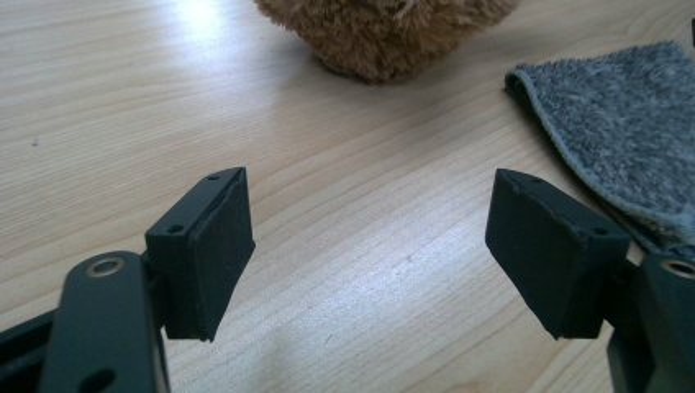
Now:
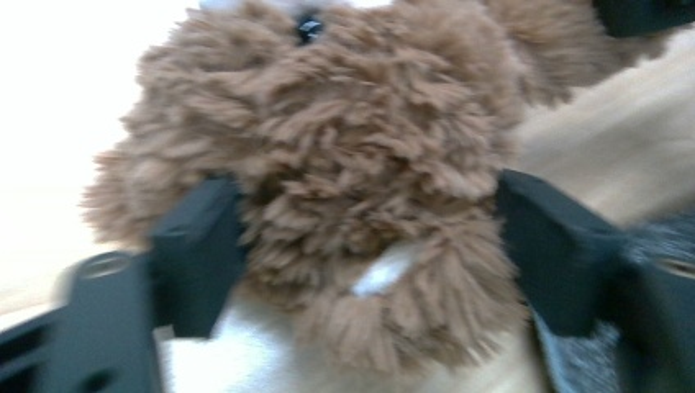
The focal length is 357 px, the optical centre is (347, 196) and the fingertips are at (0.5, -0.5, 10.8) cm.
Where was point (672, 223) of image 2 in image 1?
[621, 63]
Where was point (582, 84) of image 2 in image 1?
out of view
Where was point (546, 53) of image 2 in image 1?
out of view
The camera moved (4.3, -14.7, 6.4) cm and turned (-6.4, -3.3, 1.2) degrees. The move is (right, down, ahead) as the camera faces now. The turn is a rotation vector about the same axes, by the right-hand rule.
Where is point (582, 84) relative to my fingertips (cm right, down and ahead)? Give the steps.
Same point in image 1: out of view, so can't triangulate
Depth: about 14.3 cm
Right of the camera = (x - centre x) * depth / focal length = (582 - 347) * 14.3 / 357 = 9.4 cm
Down from the camera = (y - centre y) * depth / focal length = (84 - 196) * 14.3 / 357 = -4.5 cm
From the fingertips = (right, down, depth) - fingertips = (9.4, -4.5, 14.3) - (0.5, -0.5, 10.8) = (8.9, -4.0, 3.5) cm
Between the fingers? no
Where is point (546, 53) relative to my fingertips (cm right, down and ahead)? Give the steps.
Same point in image 1: out of view, so can't triangulate
Depth: about 13.6 cm
Right of the camera = (x - centre x) * depth / focal length = (546 - 347) * 13.6 / 357 = 7.6 cm
Down from the camera = (y - centre y) * depth / focal length = (53 - 196) * 13.6 / 357 = -5.4 cm
From the fingertips = (right, down, depth) - fingertips = (7.6, -5.4, 13.6) - (0.5, -0.5, 10.8) = (7.1, -4.9, 2.8) cm
Between the fingers? no
